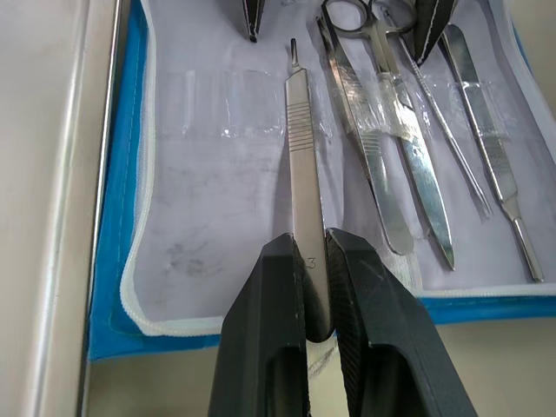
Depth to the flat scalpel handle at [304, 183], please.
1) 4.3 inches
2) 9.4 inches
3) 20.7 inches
1)
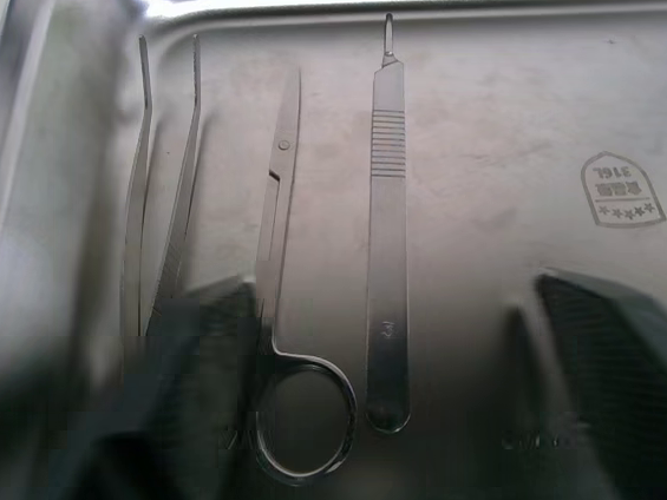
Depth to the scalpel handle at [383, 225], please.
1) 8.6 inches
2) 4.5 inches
2)
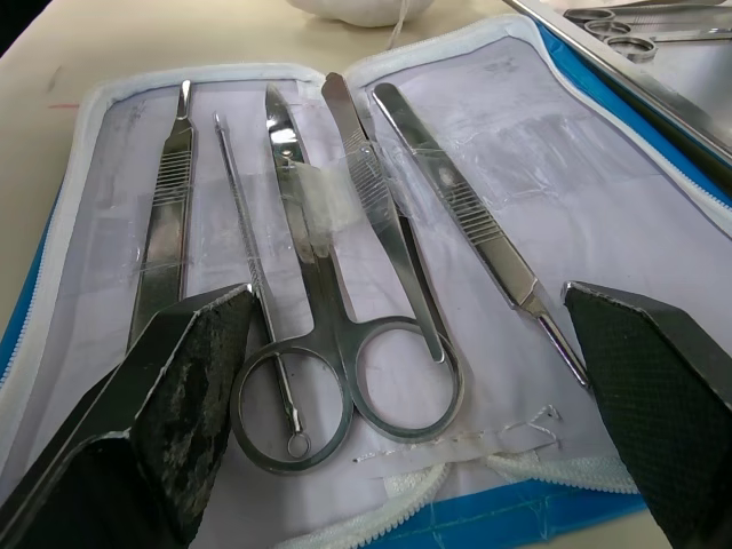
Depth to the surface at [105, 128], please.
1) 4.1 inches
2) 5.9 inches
2)
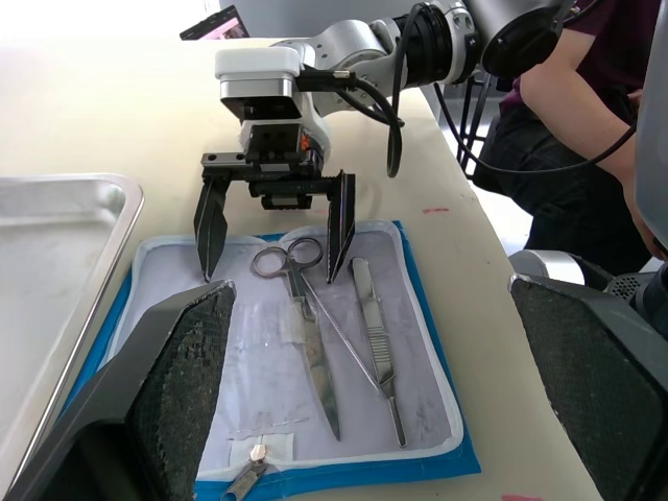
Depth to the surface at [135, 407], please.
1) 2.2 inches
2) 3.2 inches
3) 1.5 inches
1)
